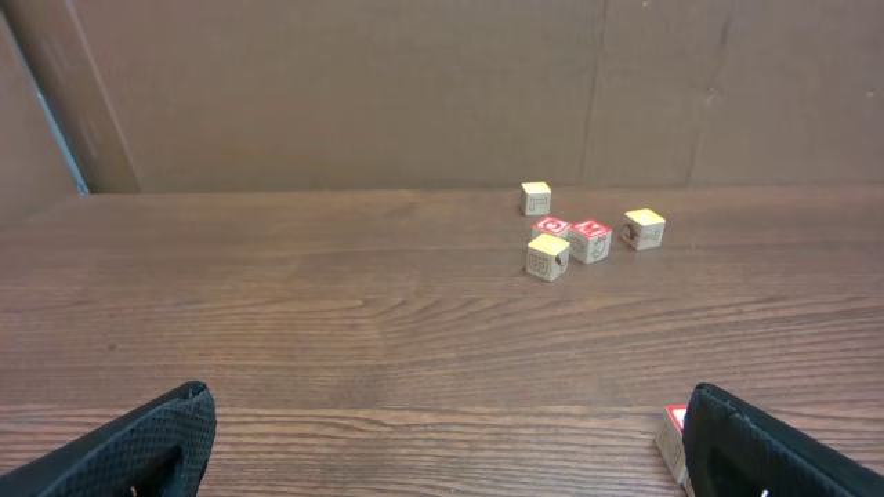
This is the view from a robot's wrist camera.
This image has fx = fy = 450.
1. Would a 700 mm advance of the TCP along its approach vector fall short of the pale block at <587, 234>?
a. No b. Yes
a
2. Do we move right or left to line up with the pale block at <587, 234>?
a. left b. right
b
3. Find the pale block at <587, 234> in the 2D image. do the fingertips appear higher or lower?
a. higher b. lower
b
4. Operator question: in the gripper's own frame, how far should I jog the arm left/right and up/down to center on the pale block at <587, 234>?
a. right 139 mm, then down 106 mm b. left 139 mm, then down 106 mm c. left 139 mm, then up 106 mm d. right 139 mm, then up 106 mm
a
